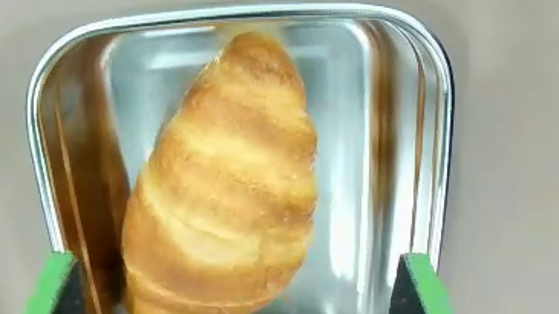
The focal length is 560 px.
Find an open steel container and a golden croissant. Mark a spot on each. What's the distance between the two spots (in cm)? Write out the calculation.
Open steel container: at (420, 175), depth ≈ 18.4 cm
Golden croissant: at (221, 192), depth ≈ 17.4 cm
Offset across the image ≈ 6.8 cm
Depth offset = 18.4 - 17.4 = 1.0 cm
Total distance = √(offset across the image² + depth offset²) = √(6.8² + 1.0²) = 6.9 cm
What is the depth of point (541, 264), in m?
0.24
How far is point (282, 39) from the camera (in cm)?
20.3
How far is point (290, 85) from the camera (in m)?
0.18
